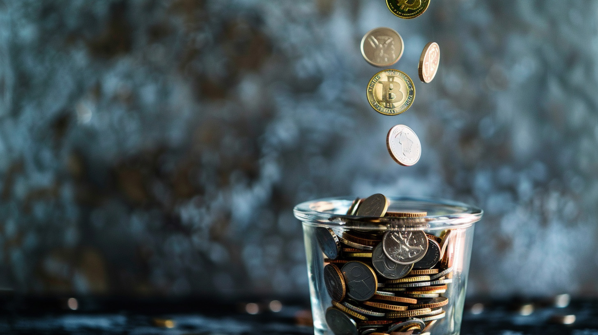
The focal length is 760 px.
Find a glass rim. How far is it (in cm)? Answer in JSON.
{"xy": [433, 221], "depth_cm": 39.5}
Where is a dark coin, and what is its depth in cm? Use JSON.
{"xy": [405, 246], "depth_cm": 39.7}
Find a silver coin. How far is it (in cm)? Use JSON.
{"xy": [382, 47], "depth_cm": 46.4}
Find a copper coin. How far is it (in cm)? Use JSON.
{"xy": [428, 62], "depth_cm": 44.2}
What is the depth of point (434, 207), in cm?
46.1
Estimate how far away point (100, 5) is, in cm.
59.3
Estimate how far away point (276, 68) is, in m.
0.586
